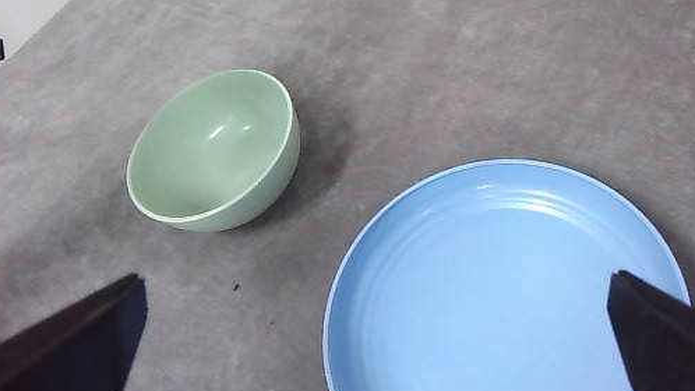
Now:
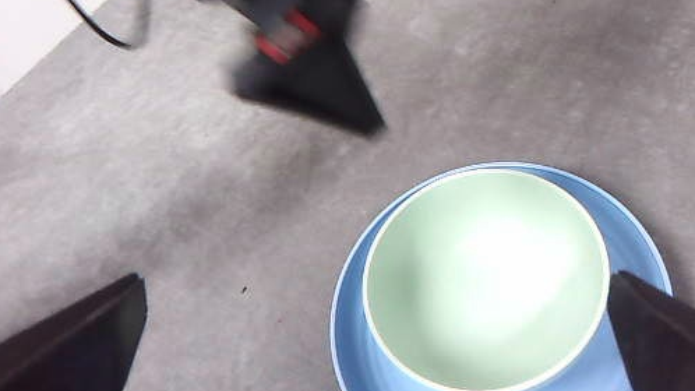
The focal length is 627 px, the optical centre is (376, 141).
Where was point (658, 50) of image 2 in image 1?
[681, 36]
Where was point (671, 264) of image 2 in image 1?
[692, 275]
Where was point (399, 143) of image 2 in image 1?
[401, 132]
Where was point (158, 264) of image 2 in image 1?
[148, 257]
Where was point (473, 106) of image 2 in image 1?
[480, 94]
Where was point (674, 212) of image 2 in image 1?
out of view
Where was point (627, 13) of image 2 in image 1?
out of view
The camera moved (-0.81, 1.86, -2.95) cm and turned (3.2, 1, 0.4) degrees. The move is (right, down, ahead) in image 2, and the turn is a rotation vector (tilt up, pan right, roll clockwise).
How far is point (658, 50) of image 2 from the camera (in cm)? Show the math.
Match in image 1: (681, 36)
Lens distortion: small
Without the rotation = (681, 36) rotated by (-3.2, -1, -0.4) degrees = (665, 70)
Disparity in y = 70 - 50 = 20 px
Pixels from centre = 70 - 141 = -71 px
Depth = (focal length × move down - pixels from centre × move ahead) / disparity = (627 × 1.86 - (-71) × (-2.95)) / 20 = (1166.22 - 209.45) / 20 = 956.77 / 20 = 47.8 cm
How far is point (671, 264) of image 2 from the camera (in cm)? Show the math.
Match in image 1: (692, 275)
Lens distortion: small
Without the rotation = (692, 275) rotated by (-3.2, -1, -0.4) degrees = (684, 309)
Disparity in y = 309 - 264 = 45 px
Pixels from centre = 309 - 141 = 168 px
Depth = (focal length × move down - pixels from centre × move ahead) / disparity = (627 × 1.86 - 168 × (-2.95)) / 45 = (1166.22 - (-495.6)) / 45 = 1661.82 / 45 = 36.9 cm
